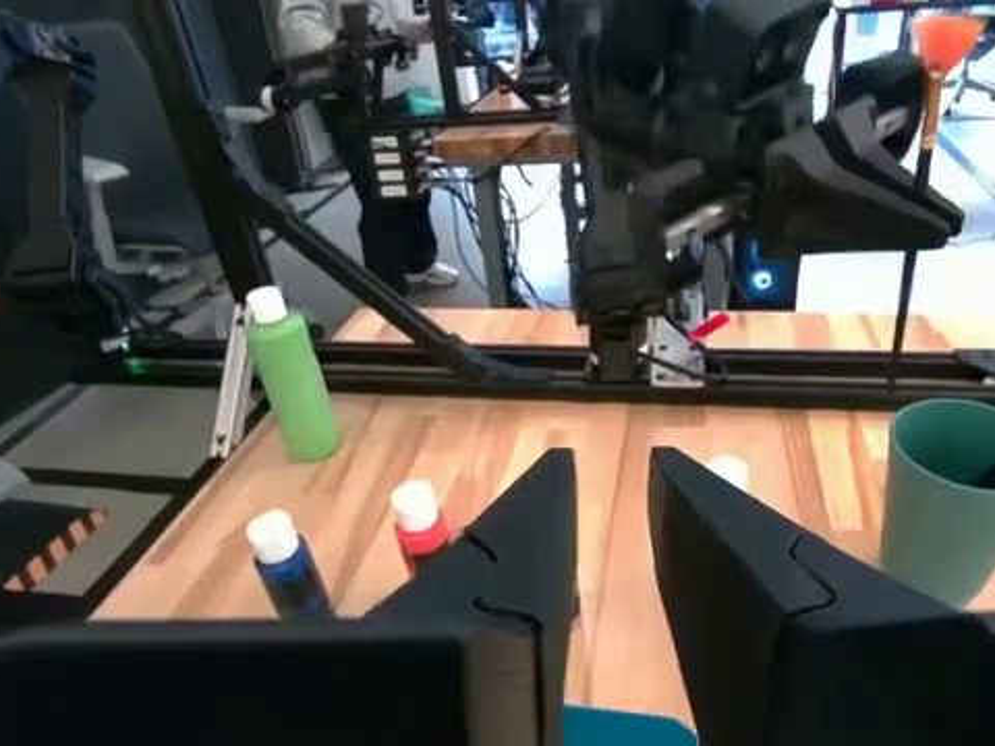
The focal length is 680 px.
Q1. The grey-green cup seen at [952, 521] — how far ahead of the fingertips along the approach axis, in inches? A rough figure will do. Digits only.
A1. 9

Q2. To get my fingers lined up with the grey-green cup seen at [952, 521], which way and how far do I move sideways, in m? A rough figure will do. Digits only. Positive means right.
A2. +0.22

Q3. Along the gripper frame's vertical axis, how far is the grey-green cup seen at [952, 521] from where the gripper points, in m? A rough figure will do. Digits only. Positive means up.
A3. -0.16

